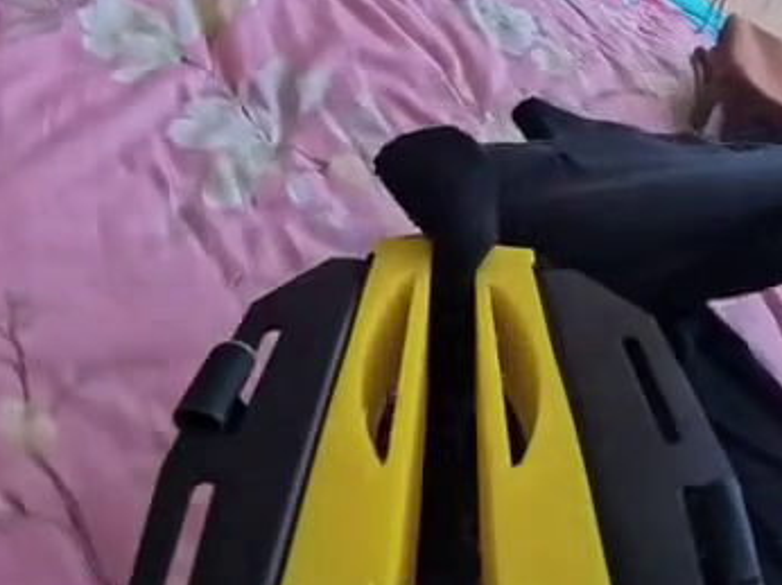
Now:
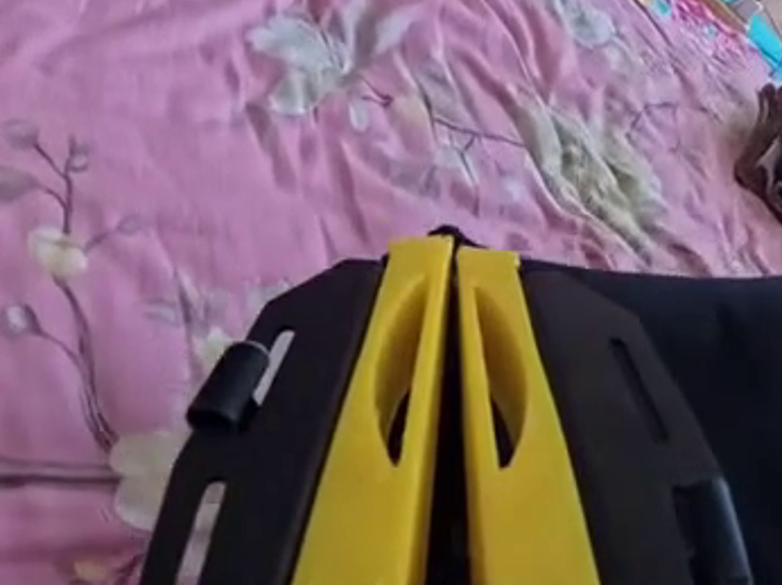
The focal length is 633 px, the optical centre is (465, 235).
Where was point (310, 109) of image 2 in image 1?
[247, 197]
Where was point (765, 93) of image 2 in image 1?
[696, 57]
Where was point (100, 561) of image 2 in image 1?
out of view
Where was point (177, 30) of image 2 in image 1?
[91, 144]
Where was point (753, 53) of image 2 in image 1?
[677, 15]
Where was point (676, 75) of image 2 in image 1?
[607, 61]
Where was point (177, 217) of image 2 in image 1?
[134, 355]
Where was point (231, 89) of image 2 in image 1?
[161, 195]
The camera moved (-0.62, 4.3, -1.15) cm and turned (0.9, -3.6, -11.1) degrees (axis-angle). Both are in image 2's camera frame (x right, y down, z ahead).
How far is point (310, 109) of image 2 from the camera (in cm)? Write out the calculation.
Match in image 1: (247, 197)
Lens distortion: small
With the camera's turn undone = (247, 197) rotated by (-0.9, 3.6, 11.1) degrees = (301, 171)
Parallax in y = 171 - 109 = 62 px
Pixels from centre = 171 - 235 = -64 px
Depth = (focal length * move down - pixels from centre * move ahead) / parallax = (633 * 4.3 - (-64) * (-1.15)) / 62 = (2721.9 - 73.6) / 62 = 2648.3 / 62 = 42.7 cm
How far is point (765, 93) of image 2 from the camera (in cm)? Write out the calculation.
Match in image 1: (696, 57)
Lens distortion: too large to triangulate
Estimated depth: about 100.4 cm
